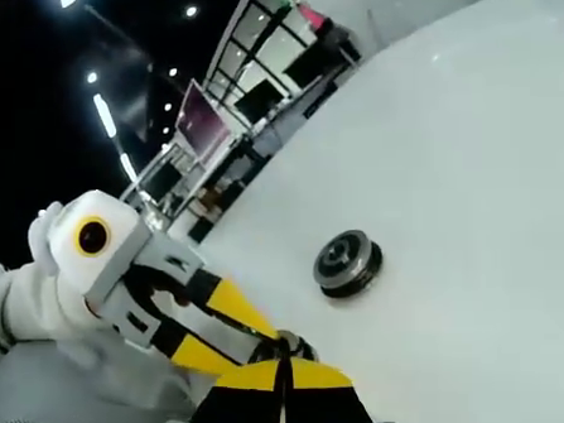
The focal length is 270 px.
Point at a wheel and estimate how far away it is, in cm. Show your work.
Position in the image: (350, 264)
Opposite edges: (322, 288), (370, 240)
Apparent span = sqrt((370 - 322)**2 + (288 - 240)**2) = 68 px
Physical span ~ 4.0 cm
Depth = focal length * physical span / apparent span = 270 * 4.0 / 68 = 15.9 cm
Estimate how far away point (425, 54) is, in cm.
41.7
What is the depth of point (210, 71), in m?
3.724
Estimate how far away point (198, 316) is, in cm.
31.6
